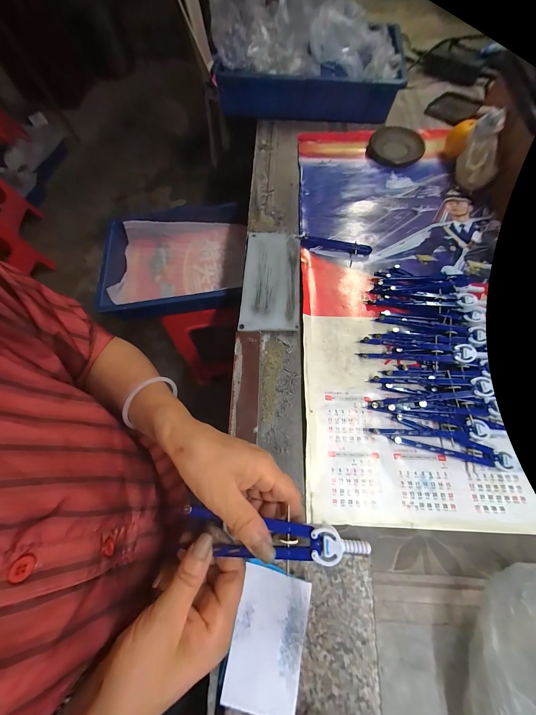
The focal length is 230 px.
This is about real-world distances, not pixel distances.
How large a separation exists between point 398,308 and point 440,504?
10.31 inches

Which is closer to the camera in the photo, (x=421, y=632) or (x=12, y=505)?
(x=12, y=505)

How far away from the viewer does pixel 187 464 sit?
0.629ft

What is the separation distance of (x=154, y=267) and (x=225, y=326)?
0.848 feet

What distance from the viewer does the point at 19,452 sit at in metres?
0.149

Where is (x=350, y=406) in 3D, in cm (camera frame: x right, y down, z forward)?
(11.1, 6.7, 31.7)

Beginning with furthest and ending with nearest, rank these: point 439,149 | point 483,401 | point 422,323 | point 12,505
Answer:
point 439,149 → point 422,323 → point 483,401 → point 12,505

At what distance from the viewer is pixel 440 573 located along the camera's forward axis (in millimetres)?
251

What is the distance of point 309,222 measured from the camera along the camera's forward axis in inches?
17.72

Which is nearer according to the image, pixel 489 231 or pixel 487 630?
pixel 487 630

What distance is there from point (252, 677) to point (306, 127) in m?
0.901

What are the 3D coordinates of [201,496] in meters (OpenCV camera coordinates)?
(-0.052, 0.110, 0.186)

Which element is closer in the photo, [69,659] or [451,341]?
[69,659]

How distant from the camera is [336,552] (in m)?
0.178

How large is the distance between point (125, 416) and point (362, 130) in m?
0.753

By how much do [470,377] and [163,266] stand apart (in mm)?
712

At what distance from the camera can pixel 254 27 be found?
47.6cm

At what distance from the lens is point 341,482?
0.929 ft

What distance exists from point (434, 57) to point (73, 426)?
109.9 centimetres

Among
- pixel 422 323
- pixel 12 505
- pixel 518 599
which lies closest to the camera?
pixel 12 505

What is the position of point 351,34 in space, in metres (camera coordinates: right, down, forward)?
(0.166, -0.641, 0.467)

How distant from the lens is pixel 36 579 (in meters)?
0.148

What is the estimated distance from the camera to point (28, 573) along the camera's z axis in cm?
14.7
